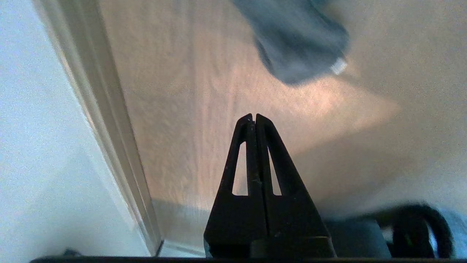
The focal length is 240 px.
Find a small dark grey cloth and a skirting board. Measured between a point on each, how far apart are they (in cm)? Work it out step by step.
Small dark grey cloth: pixel (302, 40), depth ~ 25.4 cm
Skirting board: pixel (72, 17), depth ~ 25.6 cm
Difference across the image ~ 25.1 cm
Depth difference = 25.6 - 25.4 = 0.2 cm
Total distance = sqrt(difference across the image**2 + depth difference**2) = sqrt(25.1**2 + 0.2**2) = 25.1 cm
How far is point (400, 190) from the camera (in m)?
0.449
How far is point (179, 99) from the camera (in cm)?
37.5
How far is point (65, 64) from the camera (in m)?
0.270
